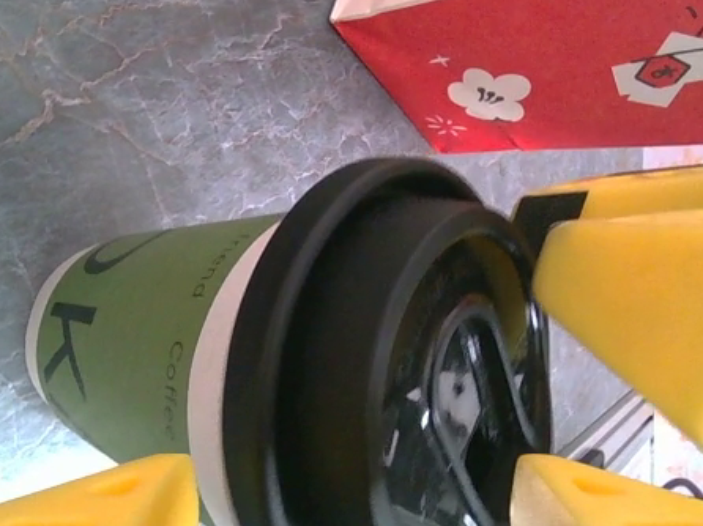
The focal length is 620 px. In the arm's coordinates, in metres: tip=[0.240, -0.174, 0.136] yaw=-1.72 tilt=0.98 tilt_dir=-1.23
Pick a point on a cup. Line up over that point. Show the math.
Cup: at (141, 347)
Spot straight below the gripper: (152, 420)
Error right in the image: about -0.002 m
Error up in the image: about 0.015 m
Image right, in the arm's axes = (cos(yaw), sin(yaw)) = (cos(-1.72), sin(-1.72)) = (-0.149, -0.989)
Image up, in the arm's axes = (-sin(yaw), cos(yaw)) = (0.989, -0.149)
Move = error right * image right + error up * image up = -0.002 * (-0.149, -0.989) + 0.015 * (0.989, -0.149) = (0.015, 0.000) m
Target = tip + move = (0.240, -0.174) + (0.015, 0.000) = (0.255, -0.174) m
Length of the move = sqrt(0.015^2 + 0.000^2) = 0.015 m
Lined up to begin with (within 0.02 m)? 0.015 < 0.02, so yes
